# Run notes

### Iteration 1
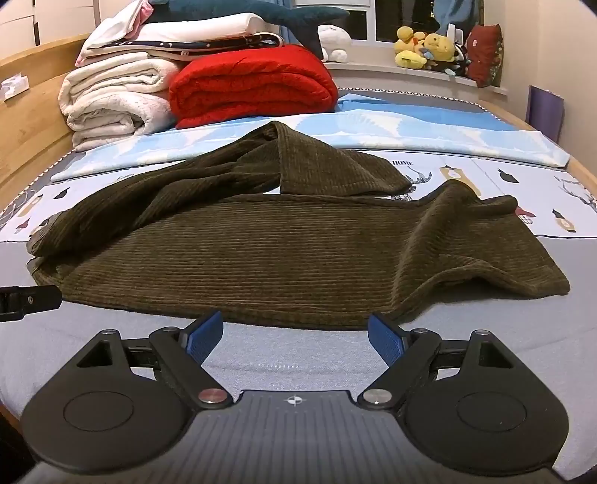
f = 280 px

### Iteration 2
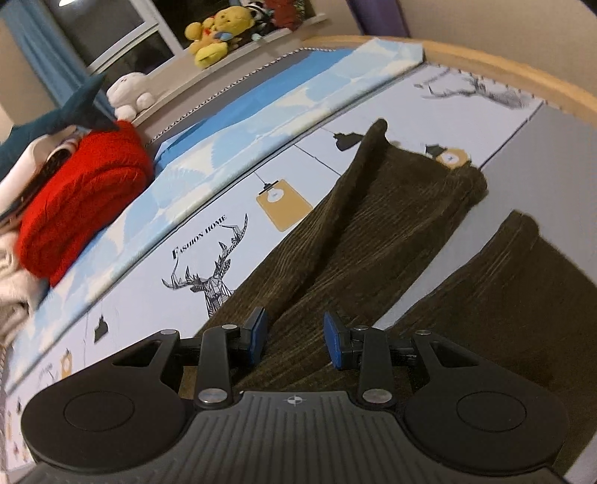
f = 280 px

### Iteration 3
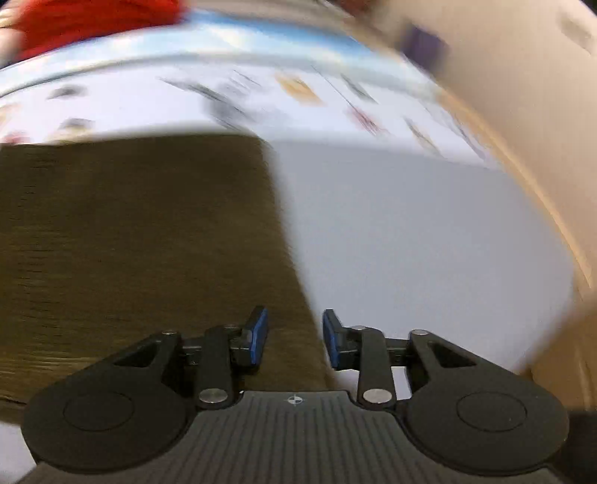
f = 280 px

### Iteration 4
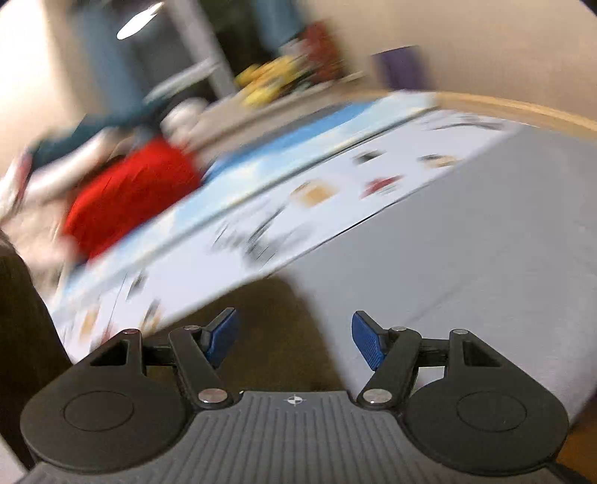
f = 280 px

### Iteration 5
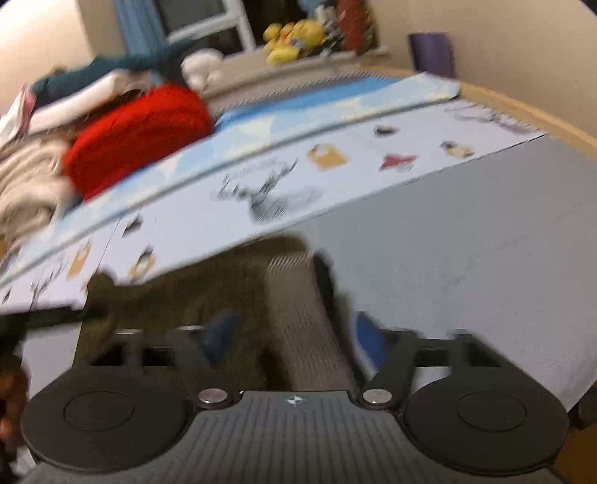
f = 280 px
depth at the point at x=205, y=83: 46.6in
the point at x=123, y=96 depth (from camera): 29.6in
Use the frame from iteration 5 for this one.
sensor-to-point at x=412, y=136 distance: 22.2in
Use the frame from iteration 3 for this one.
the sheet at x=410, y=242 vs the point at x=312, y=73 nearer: the sheet at x=410, y=242
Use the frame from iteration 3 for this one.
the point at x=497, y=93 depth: 32.4in
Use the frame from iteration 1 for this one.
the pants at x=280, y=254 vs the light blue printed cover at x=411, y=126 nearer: the pants
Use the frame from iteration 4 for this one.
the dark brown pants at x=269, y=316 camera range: 10.8in
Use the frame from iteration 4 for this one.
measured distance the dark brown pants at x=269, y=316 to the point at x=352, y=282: 4.2in
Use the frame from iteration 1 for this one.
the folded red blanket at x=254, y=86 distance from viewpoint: 29.8in
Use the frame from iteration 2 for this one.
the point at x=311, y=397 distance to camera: 2.3in
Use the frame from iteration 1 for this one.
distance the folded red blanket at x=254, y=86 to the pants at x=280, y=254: 26.3in
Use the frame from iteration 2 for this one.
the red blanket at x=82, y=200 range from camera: 23.8in
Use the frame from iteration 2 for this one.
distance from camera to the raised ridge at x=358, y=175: 13.6in
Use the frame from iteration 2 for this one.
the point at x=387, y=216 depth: 12.4in
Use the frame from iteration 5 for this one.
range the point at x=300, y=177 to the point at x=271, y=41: 48.7in
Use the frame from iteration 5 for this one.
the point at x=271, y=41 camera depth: 48.1in
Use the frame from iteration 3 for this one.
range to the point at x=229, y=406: 2.1in
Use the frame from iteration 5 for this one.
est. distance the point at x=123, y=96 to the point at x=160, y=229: 26.5in
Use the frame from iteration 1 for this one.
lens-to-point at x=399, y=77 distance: 43.6in
